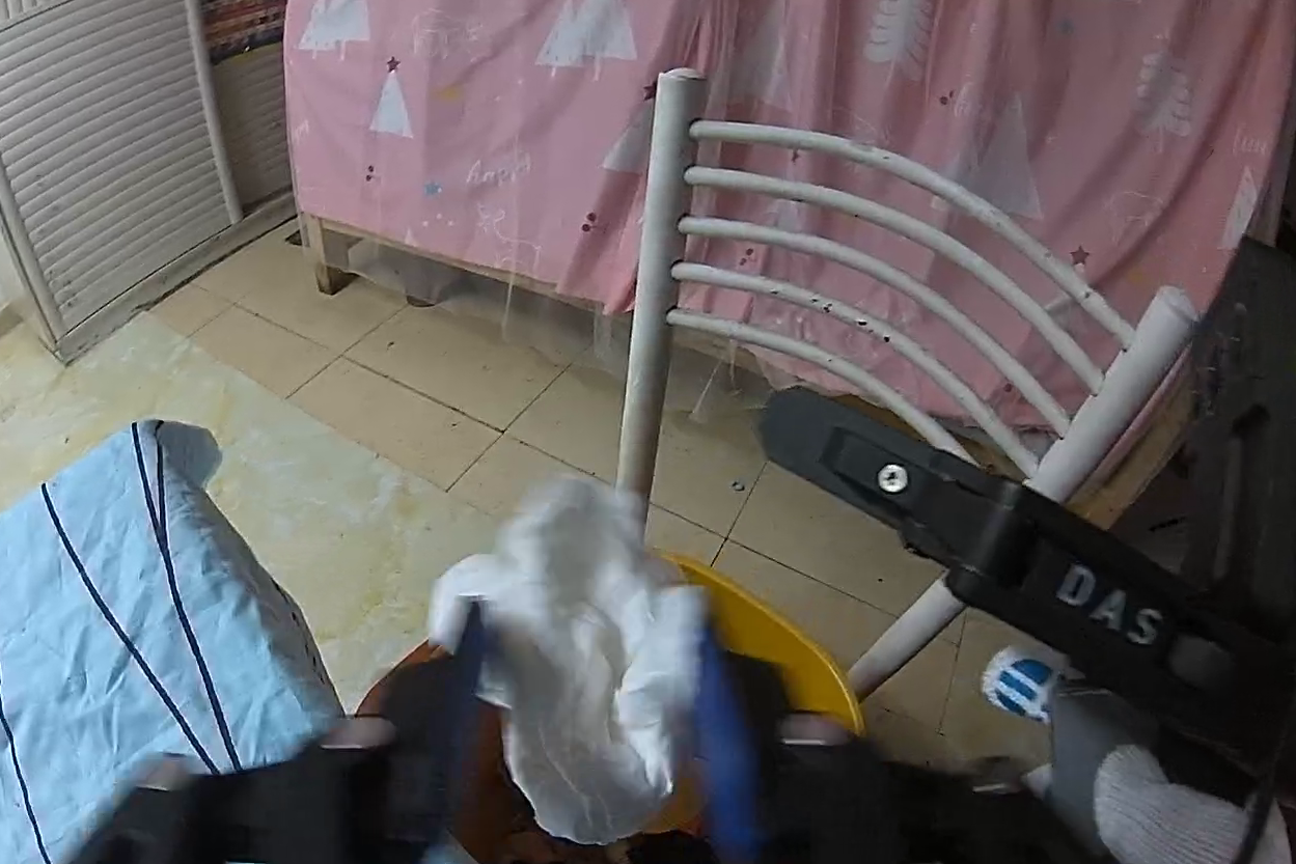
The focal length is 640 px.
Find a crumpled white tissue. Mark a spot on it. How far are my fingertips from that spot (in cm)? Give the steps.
Where the fingertips would meet: pixel (580, 622), depth: about 13.1 cm
Crumpled white tissue: pixel (578, 663), depth: about 12.0 cm
Forward = object depth - fingertip depth = 12.0 - 13.1 = -1.1 cm
Right of the fingertips: about 0.0 cm
Down from the fingertips: about 0.6 cm
Straight-line distance = sqrt(forward^2 + right^2 + down^2) = sqrt((-1.1)^2 + 0.0^2 + 0.6^2) = 1.3 cm
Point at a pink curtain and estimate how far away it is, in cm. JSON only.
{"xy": [786, 8], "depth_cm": 83.7}
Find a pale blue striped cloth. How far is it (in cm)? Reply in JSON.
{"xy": [58, 632], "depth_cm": 17.3}
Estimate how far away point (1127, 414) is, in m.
0.258
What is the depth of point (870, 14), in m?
0.768
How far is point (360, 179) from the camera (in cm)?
130.2
